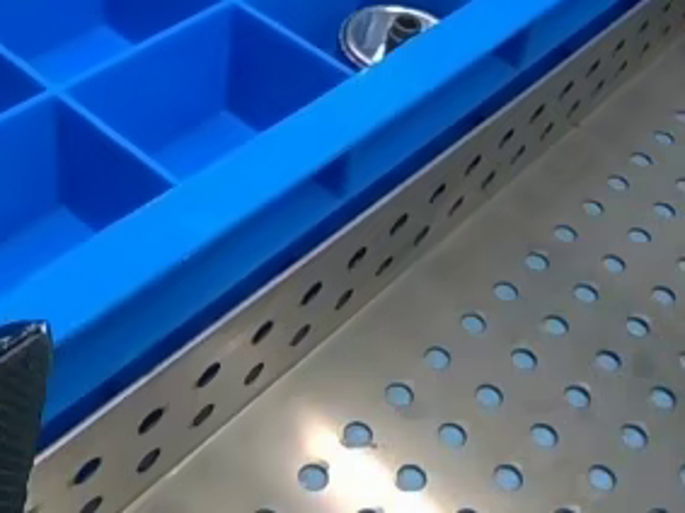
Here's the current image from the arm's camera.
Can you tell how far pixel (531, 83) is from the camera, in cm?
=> Pixel (531, 83) sits about 27.4 cm away.
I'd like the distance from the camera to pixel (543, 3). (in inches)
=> Around 9.8 in.
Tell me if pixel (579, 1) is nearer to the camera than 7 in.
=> no
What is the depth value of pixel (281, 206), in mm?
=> 200 mm from the camera.
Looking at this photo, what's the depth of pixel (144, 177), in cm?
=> Maybe 21.5 cm.
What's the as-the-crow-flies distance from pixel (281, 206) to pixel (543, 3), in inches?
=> They're about 3.8 in apart.
